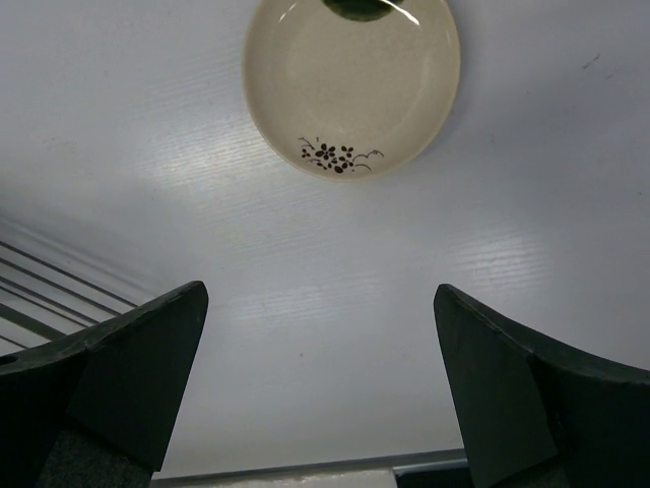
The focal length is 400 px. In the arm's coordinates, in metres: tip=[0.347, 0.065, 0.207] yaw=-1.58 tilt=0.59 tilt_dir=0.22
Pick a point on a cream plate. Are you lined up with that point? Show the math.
Cream plate: at (350, 81)
Spot straight below the gripper: (357, 197)
Offset right in the image: about -0.006 m
Offset up in the image: about 0.089 m
Image right, in the arm's axes = (cos(yaw), sin(yaw)) = (cos(-1.58), sin(-1.58)) = (-0.009, -1.000)
Image up, in the arm's axes = (-sin(yaw), cos(yaw)) = (1.000, -0.009)
Move = offset right * image right + offset up * image up = -0.006 * (-0.009, -1.000) + 0.089 * (1.000, -0.009) = (0.089, 0.005) m
Goal = tip + move = (0.347, 0.065) + (0.089, 0.005) = (0.436, 0.070) m
Distance to move = sqrt(0.089^2 + 0.005^2) = 0.089 m
Lined up (within 0.02 m)? 0.089 >= 0.02, so no
